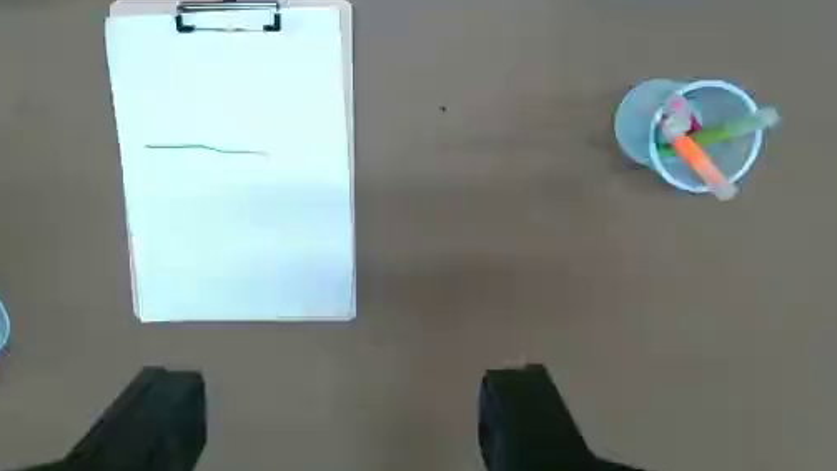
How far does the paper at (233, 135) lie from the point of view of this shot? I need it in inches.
Depth: 24 inches.
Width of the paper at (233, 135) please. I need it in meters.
Maybe 0.22 meters.
